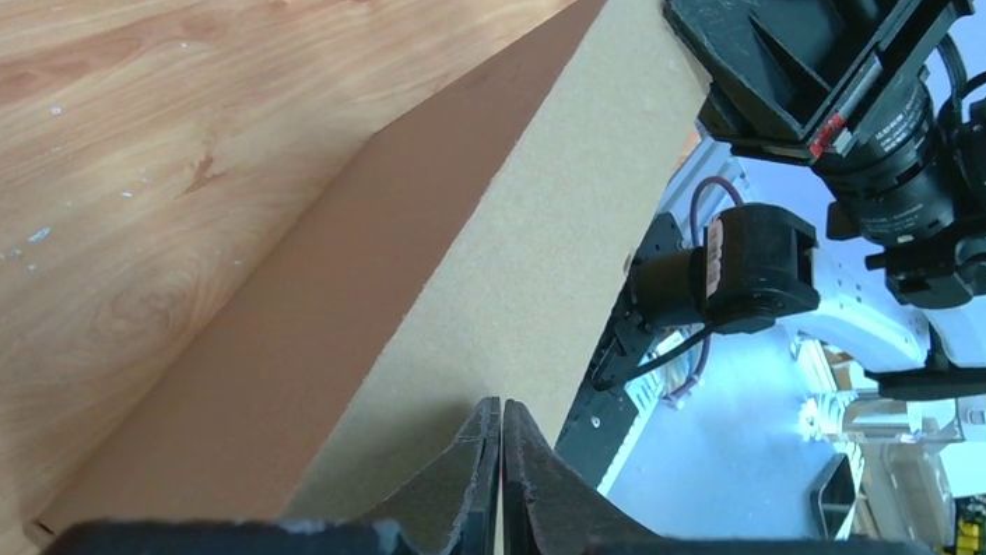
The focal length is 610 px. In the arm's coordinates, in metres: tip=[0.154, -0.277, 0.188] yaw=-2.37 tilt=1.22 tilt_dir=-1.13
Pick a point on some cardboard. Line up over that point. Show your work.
Cardboard: at (424, 302)
Going straight down, the gripper lands at: (233, 433)
Error right in the picture ≈ -0.016 m (as if seen from straight overhead; perspective puts the point's pixel right of the landing spot)
Error up in the picture ≈ 0.027 m
Picture right, in the arm's axes = (cos(yaw), sin(yaw)) = (cos(-2.37), sin(-2.37)) = (-0.717, -0.697)
Picture up, in the arm's axes = (-sin(yaw), cos(yaw)) = (0.697, -0.717)
Move = error right * picture right + error up * picture up = -0.016 * (-0.717, -0.697) + 0.027 * (0.697, -0.717) = (0.030, -0.008) m
New position = tip + move = (0.154, -0.277) + (0.030, -0.008) = (0.184, -0.285) m
Distance to move = sqrt(0.030^2 + (-0.008)^2) = 0.031 m
Lined up already (within 0.02 m)? 0.031 >= 0.02, so no
